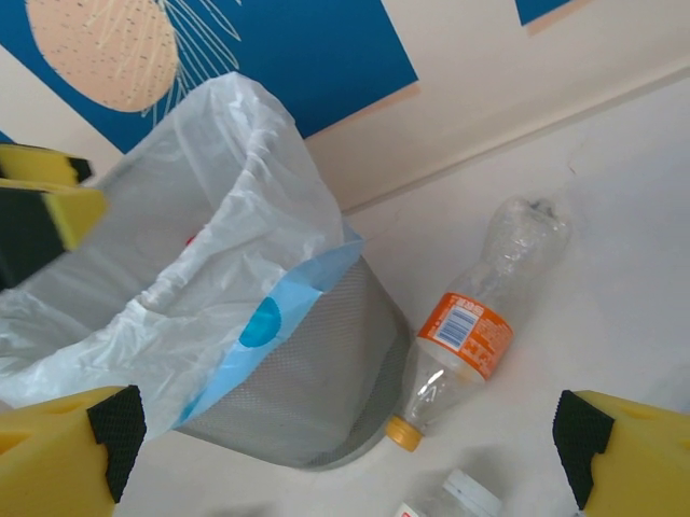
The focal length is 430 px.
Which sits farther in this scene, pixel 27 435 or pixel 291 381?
pixel 291 381

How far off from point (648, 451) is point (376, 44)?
508mm

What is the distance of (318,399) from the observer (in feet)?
1.07

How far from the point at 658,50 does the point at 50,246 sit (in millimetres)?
626

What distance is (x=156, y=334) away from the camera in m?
0.21

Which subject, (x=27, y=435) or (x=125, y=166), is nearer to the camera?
(x=27, y=435)

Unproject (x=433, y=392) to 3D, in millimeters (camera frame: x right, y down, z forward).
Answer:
(76, 112, 352)

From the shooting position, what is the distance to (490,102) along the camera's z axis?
536 millimetres

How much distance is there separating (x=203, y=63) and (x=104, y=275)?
286 mm

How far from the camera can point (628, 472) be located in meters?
0.07

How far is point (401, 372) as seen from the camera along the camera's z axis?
1.317 ft

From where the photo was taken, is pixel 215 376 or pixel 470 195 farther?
pixel 470 195

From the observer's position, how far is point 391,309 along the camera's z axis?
1.411ft

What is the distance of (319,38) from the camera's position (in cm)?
48.8

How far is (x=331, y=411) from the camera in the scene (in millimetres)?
342

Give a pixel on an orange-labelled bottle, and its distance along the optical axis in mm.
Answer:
[474,332], 346 mm

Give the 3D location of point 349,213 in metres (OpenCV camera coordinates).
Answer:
(0.011, -0.069, 0.652)
